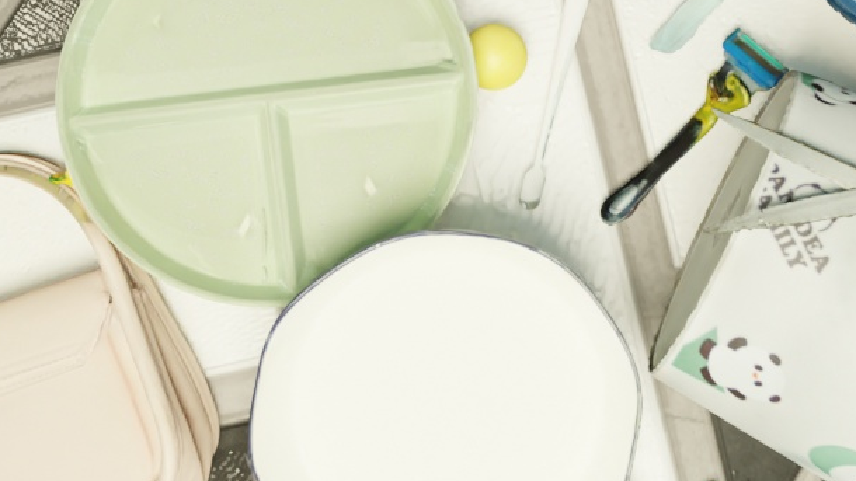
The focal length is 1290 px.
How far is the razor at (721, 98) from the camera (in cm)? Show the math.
Edges: (751, 37), (610, 225)
Real span across the view ≈ 14.2 cm
Span in the image = √((751 − 610)² + (225 − 37)²) = 235 px
Distance from the camera = focal length × real span ÷ span in the image = 1290 × 14.2 ÷ 235 = 77.9 cm
